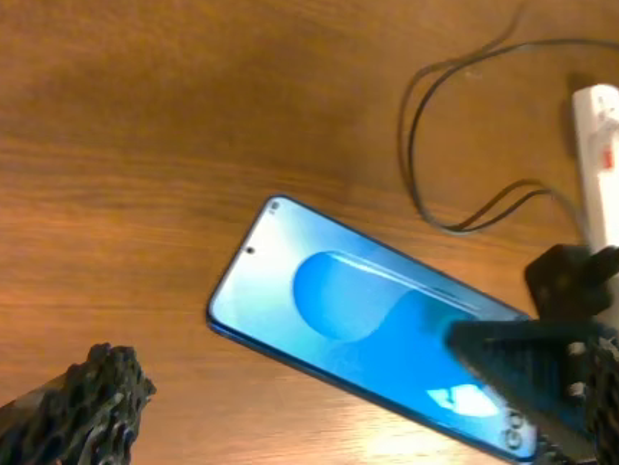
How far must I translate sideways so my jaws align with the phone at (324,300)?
0.7 inches to the left
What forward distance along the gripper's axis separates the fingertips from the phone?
approx. 3.9 inches
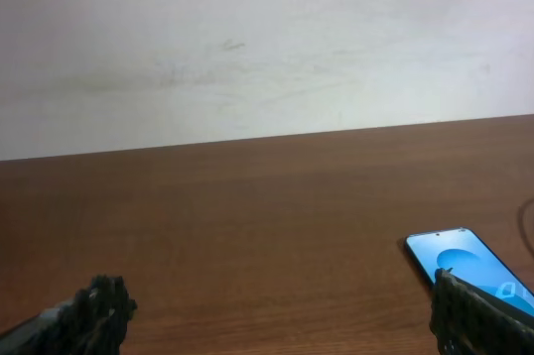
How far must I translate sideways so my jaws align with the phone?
6.7 inches to the right
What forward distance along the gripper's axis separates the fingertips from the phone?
approx. 7.4 inches
